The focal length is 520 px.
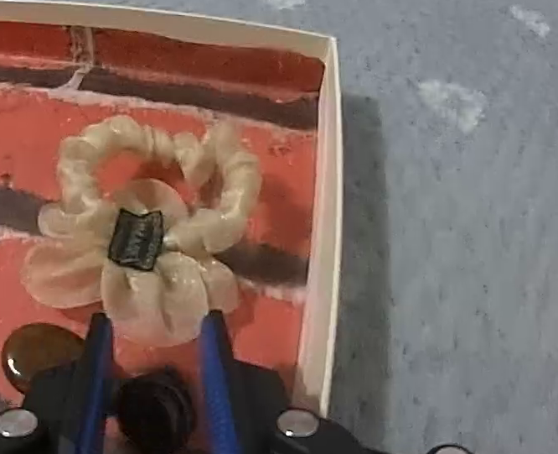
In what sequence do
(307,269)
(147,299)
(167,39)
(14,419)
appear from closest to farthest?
(14,419) → (147,299) → (307,269) → (167,39)

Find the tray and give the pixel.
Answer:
(326, 178)

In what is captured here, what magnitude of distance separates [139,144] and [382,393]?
0.116 m

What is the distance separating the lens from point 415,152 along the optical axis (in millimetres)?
224

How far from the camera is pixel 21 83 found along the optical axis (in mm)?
216

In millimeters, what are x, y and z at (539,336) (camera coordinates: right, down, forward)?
(99, 41, 172)

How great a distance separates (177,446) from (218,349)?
0.133 feet

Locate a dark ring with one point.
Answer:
(155,416)

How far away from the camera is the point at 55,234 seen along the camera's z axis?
144mm

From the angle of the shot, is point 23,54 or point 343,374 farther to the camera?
point 23,54

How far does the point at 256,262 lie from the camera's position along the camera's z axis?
17.6 centimetres

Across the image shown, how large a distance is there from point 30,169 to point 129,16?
0.284 feet

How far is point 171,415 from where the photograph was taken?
12.2 cm

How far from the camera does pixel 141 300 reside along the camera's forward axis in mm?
143

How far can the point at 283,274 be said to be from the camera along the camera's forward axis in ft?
0.570

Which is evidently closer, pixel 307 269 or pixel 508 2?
pixel 307 269

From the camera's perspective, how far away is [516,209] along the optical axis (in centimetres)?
21.0

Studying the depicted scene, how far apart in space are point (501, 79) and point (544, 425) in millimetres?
200

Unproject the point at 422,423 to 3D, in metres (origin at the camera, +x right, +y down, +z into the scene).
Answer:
(0.047, 0.060, 0.148)
